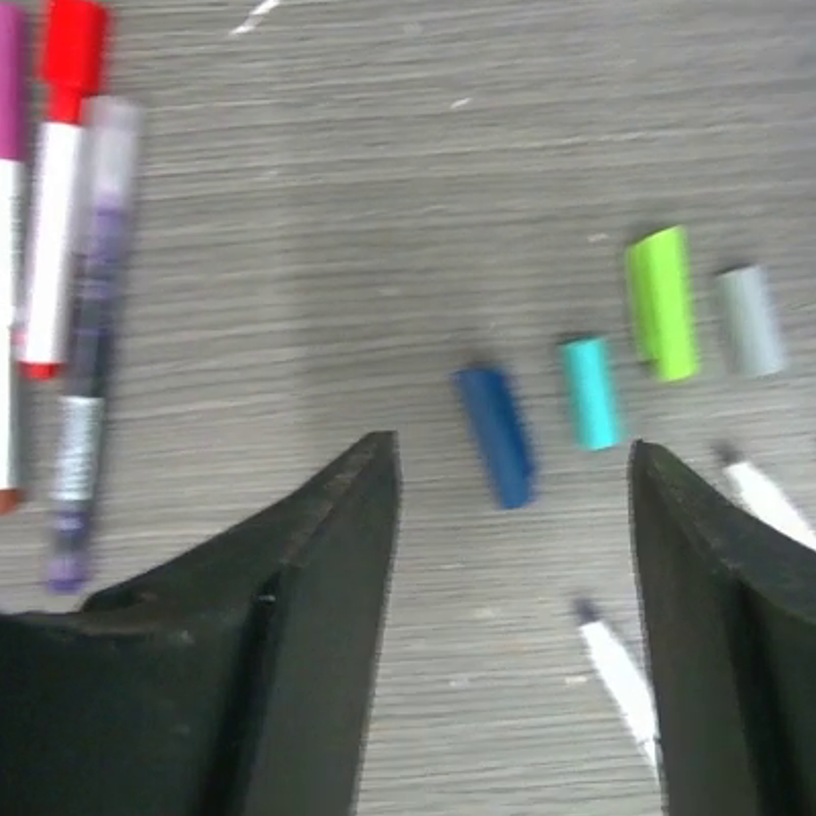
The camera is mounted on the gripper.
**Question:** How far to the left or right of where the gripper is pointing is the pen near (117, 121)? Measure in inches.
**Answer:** left 4.4 in

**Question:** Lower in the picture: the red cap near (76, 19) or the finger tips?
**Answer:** the finger tips

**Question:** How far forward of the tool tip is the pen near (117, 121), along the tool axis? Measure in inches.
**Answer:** 4.3 in

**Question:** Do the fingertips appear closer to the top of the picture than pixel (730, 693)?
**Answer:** yes

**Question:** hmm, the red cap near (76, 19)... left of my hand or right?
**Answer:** left

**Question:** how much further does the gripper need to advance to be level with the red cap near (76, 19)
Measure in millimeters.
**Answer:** 123 mm

